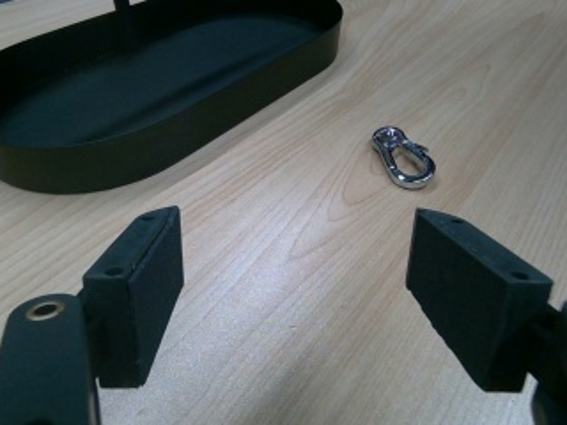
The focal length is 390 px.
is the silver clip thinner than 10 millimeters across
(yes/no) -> No
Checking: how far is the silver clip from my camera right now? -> 221 millimeters
